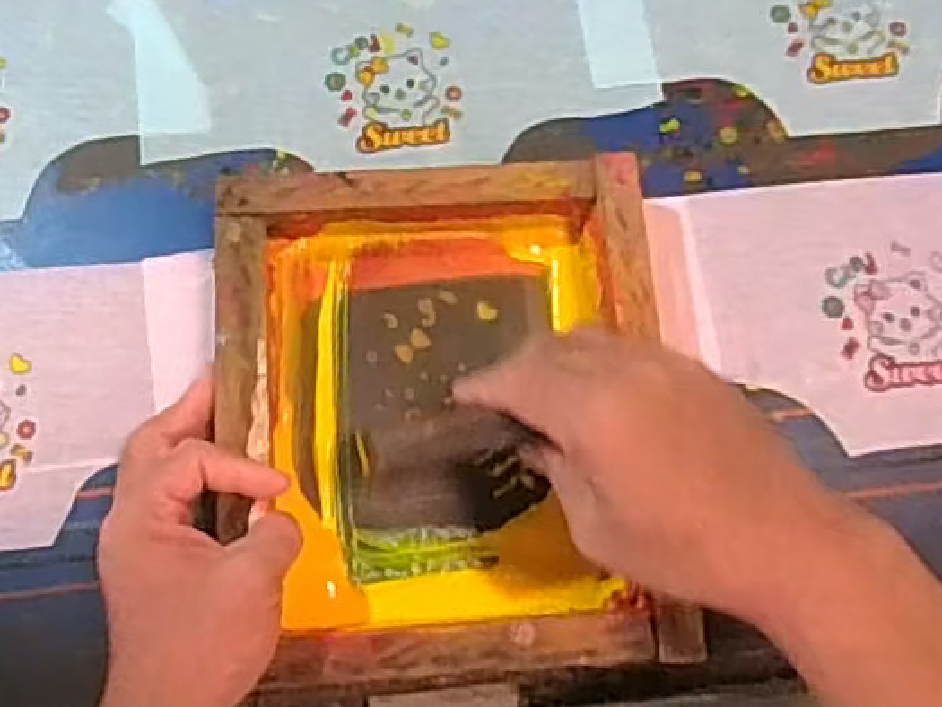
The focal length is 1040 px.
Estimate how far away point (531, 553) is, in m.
0.510
